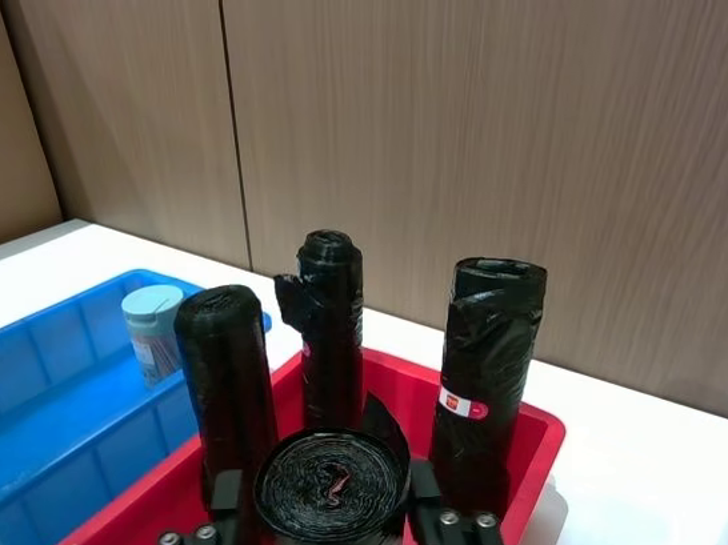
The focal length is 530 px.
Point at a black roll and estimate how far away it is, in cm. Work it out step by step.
Pixel: (496, 293)
Opposite edges: (441, 379), (522, 390)
Size in the image = √((522 − 441)² + (390 − 379)²) = 82 px
Real size ≈ 4.2 cm
Depth = focal length × real size / size in the image = 530 × 4.2 / 82 = 27.1 cm
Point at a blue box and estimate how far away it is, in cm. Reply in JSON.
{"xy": [28, 425], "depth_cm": 42.1}
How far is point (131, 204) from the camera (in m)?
0.74
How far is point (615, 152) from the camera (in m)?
0.37
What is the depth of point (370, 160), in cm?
48.6
